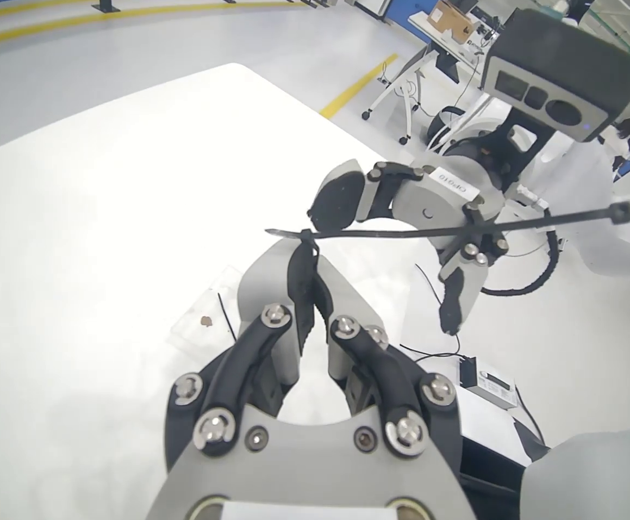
From this vantage point, how far off is the point at (167, 215)? 34 cm
From this vantage point, how far off is the point at (357, 122)? 222 cm
From this vantage point, how far off is the point at (589, 370)? 163 cm
From this vantage point, how far off is the point at (174, 41)? 179 cm
From this vantage point, how far off is the point at (589, 350)? 175 cm
From this vantage point, how far off is the point at (493, 328)? 151 cm
How much distance separates the camera from the point at (262, 2)? 295 cm
